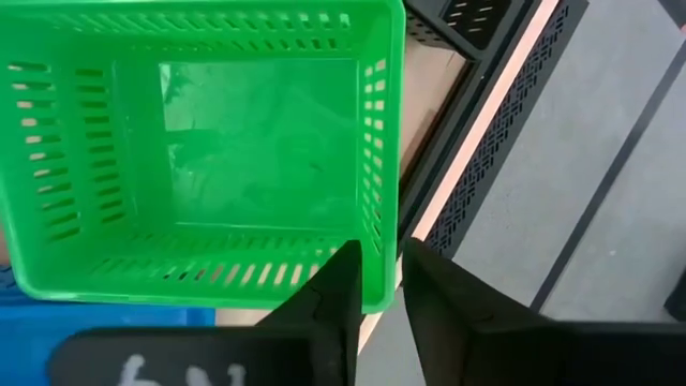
### If the end effector travels 19 centimeters straight along where it's pointed, does it stop short of the green basket at (x=200, y=113)? (yes/no)
No.

### distance left right from fingers to the green basket at (x=200, y=113)?
Best guess: 9.3 centimeters to the left.

### Looking at the wrist feed, should the fingers be moved up or down to point at the green basket at (x=200, y=113)?
Shift up, then it points at the green basket at (x=200, y=113).

### Is the black basket at (x=424, y=175) further left than the gripper is? (yes/no)
No.

### Please estimate how far the black basket at (x=424, y=175) lies ahead of the gripper tips along its pointing axis.
It's 13.6 centimeters.

